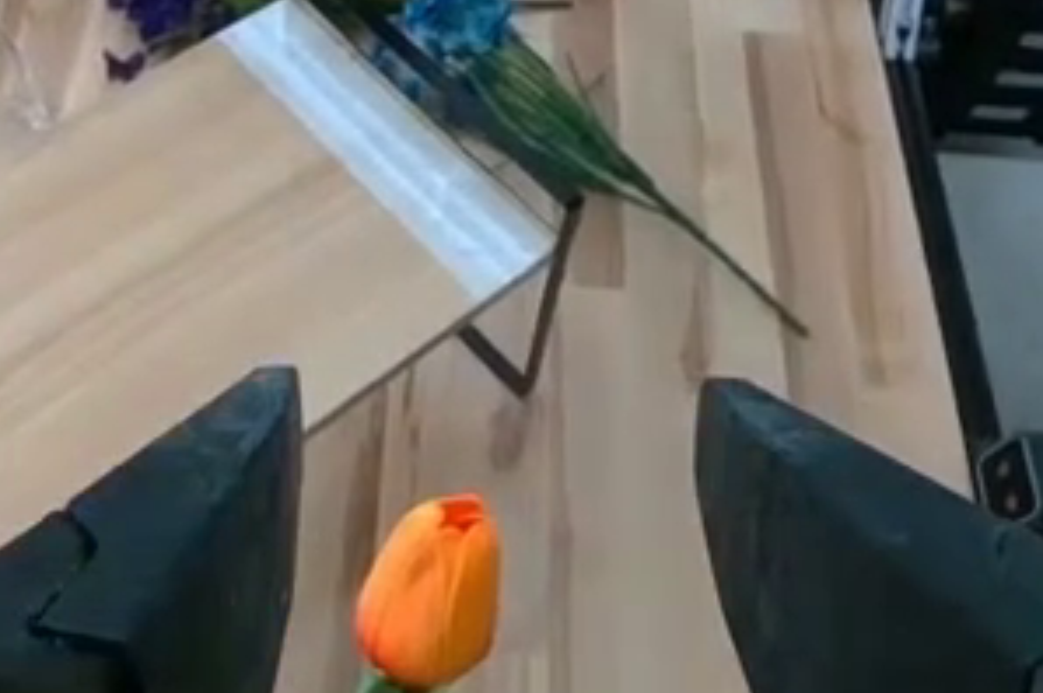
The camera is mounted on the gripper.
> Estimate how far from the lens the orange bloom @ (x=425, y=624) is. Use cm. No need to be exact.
29 cm
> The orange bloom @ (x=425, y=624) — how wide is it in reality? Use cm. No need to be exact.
3 cm
